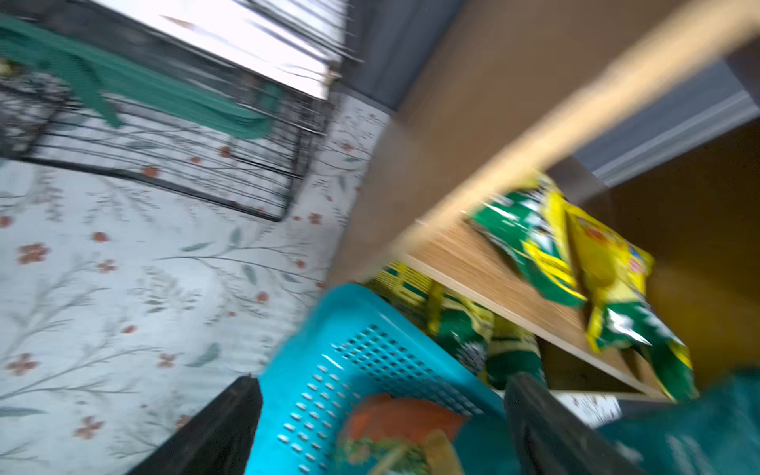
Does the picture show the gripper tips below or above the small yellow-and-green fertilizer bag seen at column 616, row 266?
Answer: Below.
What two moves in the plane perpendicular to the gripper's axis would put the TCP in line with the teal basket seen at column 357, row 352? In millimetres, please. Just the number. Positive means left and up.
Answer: [22, -127]
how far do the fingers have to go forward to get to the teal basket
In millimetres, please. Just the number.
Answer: 126
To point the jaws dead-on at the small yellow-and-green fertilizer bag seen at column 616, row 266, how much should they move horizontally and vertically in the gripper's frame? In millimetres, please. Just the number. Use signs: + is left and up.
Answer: [-208, -38]
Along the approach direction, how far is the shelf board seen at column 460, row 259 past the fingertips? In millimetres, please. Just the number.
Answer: 102
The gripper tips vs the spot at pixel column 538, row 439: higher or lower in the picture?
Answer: Higher.
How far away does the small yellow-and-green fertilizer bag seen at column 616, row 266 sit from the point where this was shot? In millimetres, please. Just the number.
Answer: 233
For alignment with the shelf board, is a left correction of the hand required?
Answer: No.
